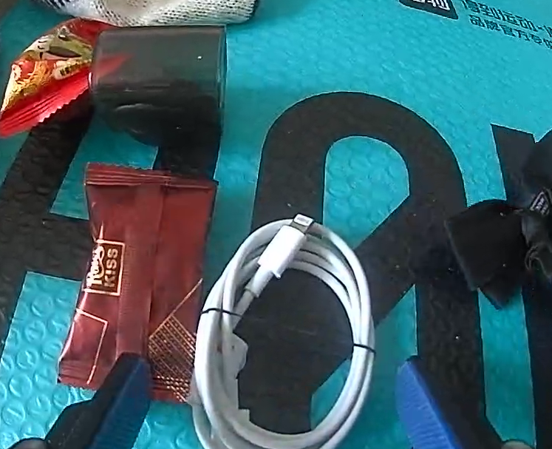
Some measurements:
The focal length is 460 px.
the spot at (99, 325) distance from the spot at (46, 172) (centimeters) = 7
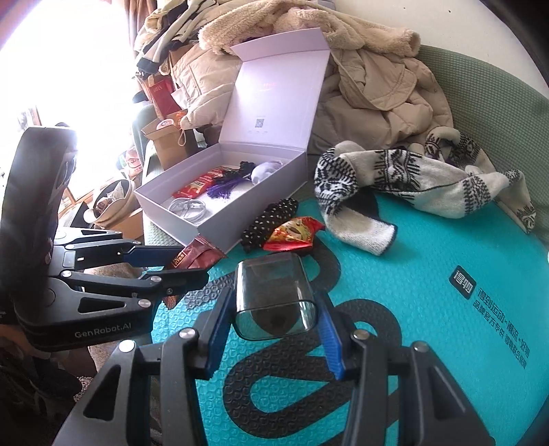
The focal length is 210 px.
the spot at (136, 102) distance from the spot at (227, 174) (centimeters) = 126
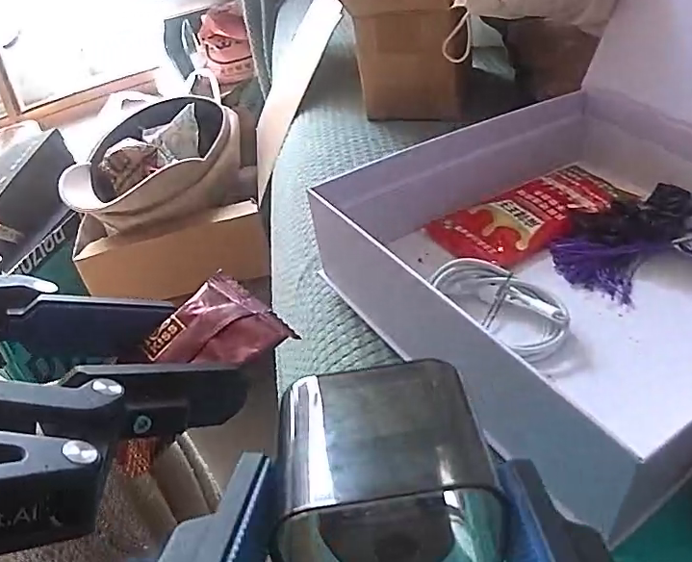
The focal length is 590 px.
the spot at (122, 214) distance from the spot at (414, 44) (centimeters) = 37
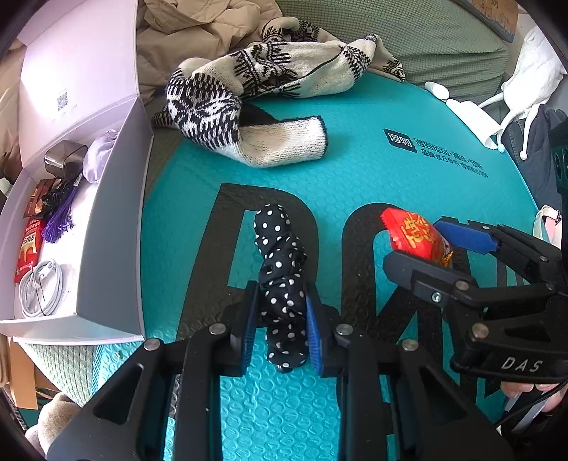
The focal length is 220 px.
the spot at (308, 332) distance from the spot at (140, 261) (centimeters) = 12
